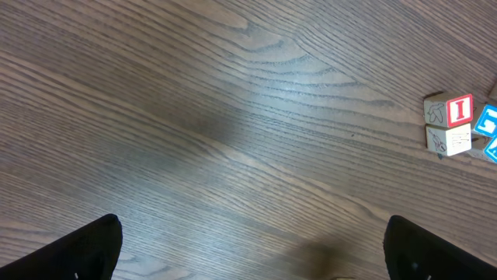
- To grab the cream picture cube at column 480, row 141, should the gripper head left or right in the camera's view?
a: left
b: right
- b
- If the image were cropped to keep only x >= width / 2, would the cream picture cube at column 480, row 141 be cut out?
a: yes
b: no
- b
